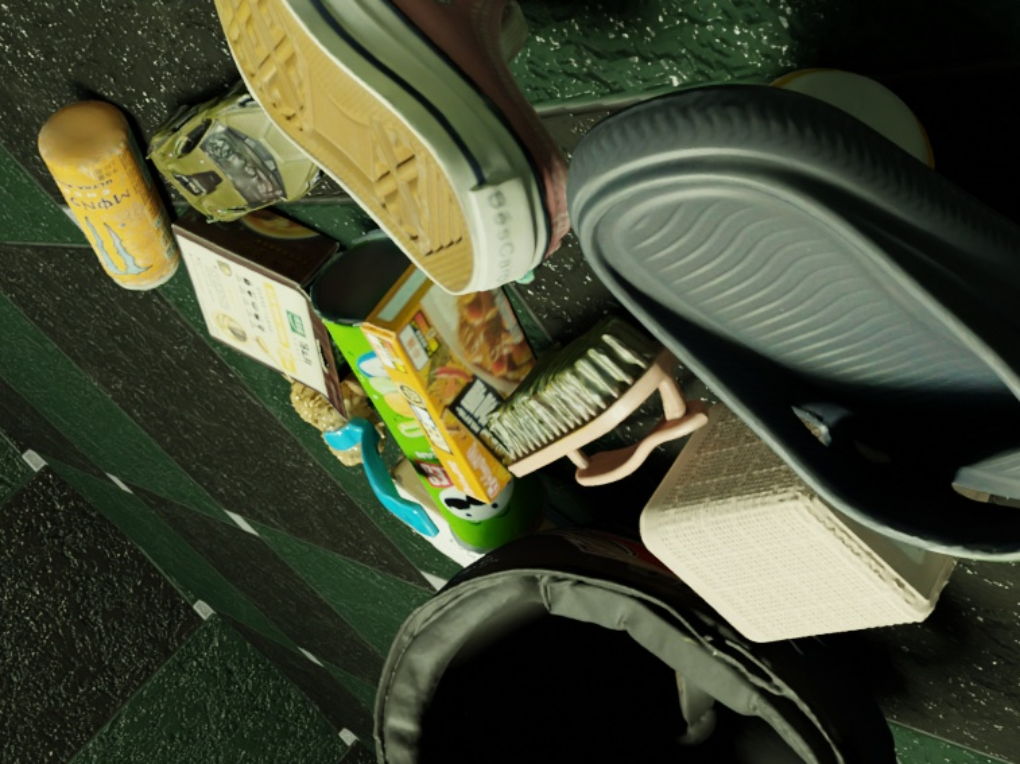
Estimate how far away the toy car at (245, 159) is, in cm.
69.2
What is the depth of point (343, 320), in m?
0.711
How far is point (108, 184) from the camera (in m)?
0.816
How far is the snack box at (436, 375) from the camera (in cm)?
67.4
